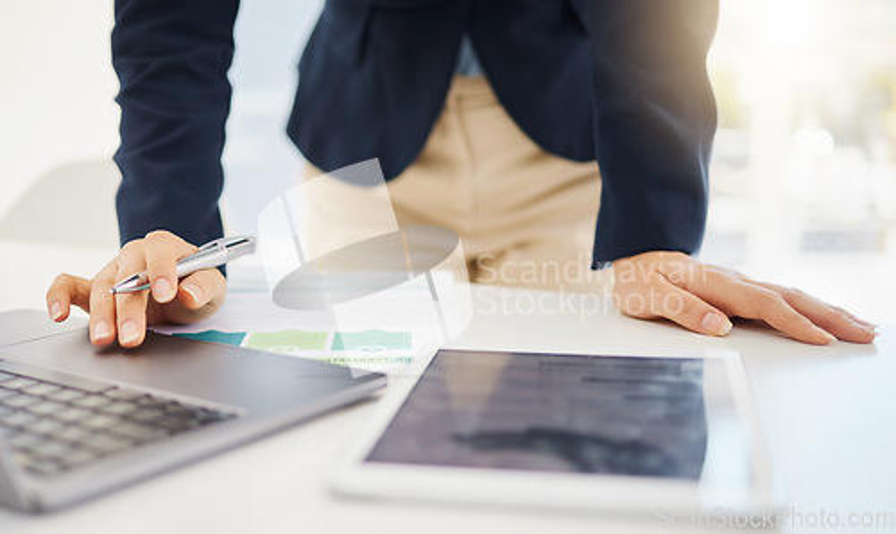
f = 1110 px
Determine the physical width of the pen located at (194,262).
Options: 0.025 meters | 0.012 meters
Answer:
0.012 meters
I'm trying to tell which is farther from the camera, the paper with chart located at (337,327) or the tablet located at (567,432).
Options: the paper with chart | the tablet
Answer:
the paper with chart
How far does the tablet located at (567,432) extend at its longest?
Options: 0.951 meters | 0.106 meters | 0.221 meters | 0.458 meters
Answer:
0.221 meters
